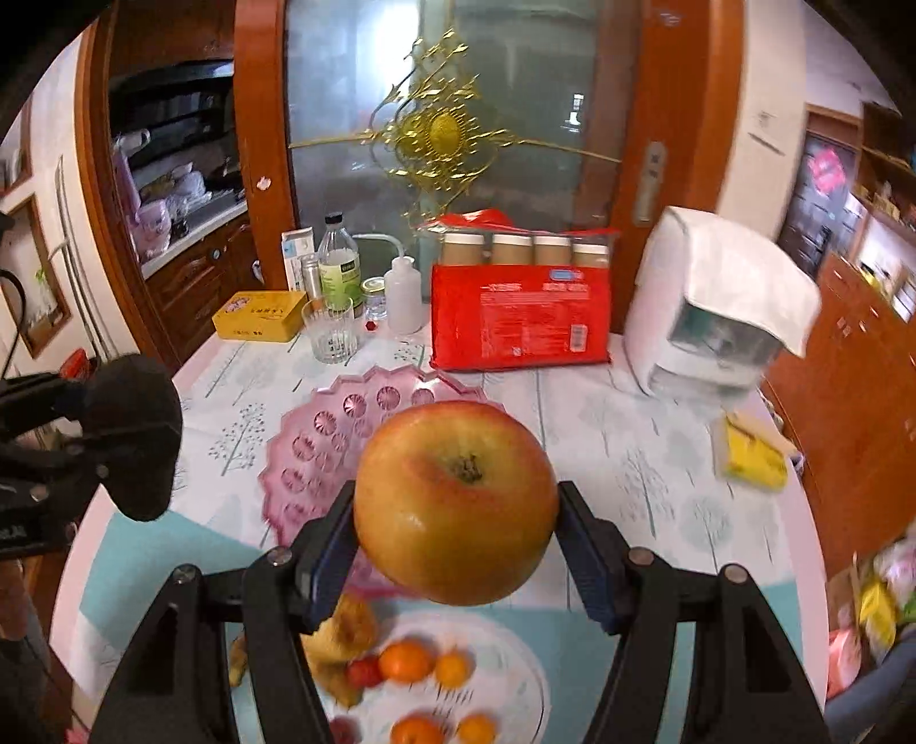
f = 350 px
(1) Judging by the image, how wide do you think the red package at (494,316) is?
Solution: 5.8in
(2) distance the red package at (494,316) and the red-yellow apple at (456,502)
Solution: 16.5in
